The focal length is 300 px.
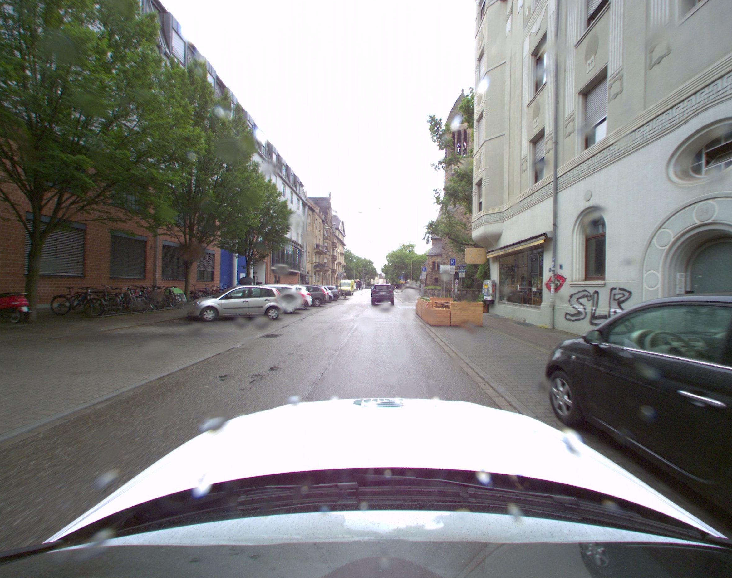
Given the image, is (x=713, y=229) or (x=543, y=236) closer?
(x=713, y=229)

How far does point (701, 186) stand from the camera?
17.9 feet

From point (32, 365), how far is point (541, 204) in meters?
14.5

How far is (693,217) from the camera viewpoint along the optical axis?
5582mm

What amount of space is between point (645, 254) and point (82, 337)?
556 inches

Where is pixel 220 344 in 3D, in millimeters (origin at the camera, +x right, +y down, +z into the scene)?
(-3882, 1467, 8216)

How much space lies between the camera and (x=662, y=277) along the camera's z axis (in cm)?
630

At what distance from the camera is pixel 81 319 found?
35.4 feet

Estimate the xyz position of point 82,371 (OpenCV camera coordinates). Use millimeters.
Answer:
(-4929, 1406, 5428)

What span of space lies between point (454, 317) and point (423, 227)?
851 inches

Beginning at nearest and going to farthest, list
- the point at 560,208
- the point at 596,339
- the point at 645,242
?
the point at 596,339, the point at 645,242, the point at 560,208

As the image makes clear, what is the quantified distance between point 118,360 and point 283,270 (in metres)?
37.7

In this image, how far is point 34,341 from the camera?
24.5 feet

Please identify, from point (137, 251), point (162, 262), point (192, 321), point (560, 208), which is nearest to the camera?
point (560, 208)

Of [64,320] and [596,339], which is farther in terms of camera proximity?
[64,320]

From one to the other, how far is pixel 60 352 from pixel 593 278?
13.5 meters

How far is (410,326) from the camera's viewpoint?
1137 cm

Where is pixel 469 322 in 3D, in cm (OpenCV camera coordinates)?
(391, 124, 1139)

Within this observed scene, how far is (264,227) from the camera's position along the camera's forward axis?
22521mm

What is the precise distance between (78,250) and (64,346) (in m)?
10.2

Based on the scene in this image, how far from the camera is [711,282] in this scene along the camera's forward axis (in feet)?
18.2

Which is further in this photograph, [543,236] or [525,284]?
[525,284]

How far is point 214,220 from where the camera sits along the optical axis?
57.7 feet
